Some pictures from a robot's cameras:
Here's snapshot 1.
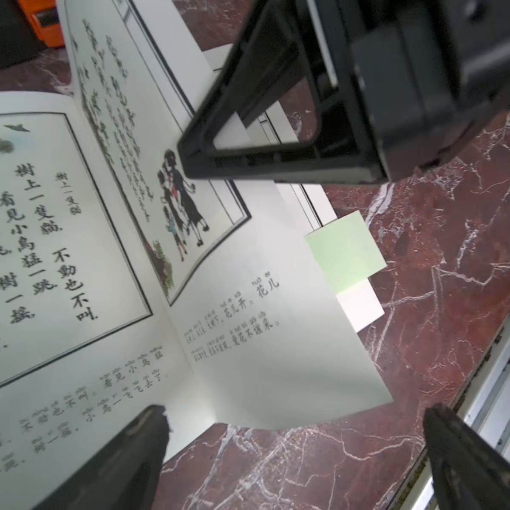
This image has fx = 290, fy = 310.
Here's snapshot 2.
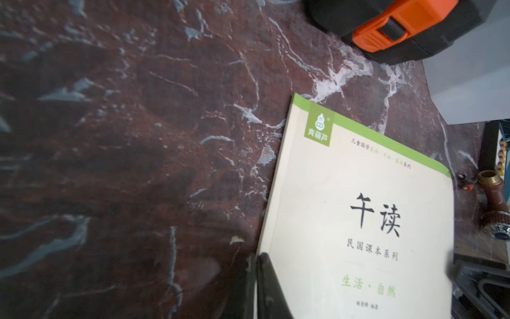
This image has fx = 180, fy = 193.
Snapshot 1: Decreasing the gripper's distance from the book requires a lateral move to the left.
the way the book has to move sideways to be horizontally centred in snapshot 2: left.
